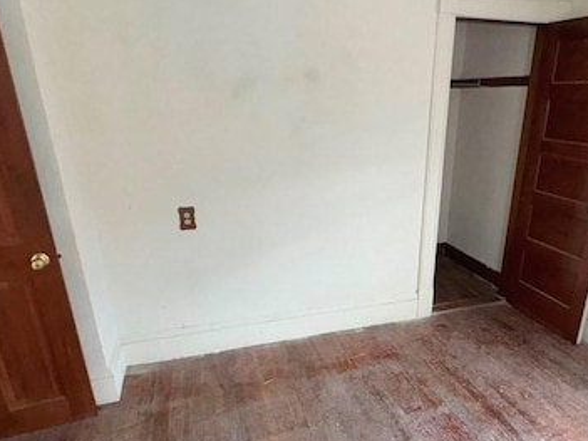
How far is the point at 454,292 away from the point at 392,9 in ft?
6.96

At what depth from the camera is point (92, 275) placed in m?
2.38

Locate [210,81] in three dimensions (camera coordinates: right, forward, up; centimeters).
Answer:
(-39, 242, 68)

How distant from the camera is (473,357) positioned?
8.34 ft

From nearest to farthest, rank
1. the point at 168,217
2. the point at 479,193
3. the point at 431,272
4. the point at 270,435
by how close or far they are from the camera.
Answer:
1. the point at 270,435
2. the point at 168,217
3. the point at 431,272
4. the point at 479,193

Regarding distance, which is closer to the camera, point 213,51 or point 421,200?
point 213,51

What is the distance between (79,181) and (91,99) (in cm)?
40

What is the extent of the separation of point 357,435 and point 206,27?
82.5 inches

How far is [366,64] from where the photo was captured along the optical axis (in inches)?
101

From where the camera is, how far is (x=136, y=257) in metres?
2.58

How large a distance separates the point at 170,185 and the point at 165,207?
0.40 ft

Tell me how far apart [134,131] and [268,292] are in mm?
1148

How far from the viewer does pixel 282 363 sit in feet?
8.68

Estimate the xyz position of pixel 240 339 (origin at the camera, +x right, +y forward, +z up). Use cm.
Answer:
(-31, 282, -76)

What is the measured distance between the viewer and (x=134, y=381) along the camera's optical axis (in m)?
2.56

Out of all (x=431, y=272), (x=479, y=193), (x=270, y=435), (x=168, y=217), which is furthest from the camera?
(x=479, y=193)

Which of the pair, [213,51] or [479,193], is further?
[479,193]

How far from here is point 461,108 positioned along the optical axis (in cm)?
398

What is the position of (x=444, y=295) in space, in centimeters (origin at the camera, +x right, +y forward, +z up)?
(123, 340, -61)

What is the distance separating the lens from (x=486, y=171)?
364 centimetres

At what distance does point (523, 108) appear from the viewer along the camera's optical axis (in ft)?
10.2

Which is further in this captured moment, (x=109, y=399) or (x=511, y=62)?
(x=511, y=62)

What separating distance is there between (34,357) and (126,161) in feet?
3.30
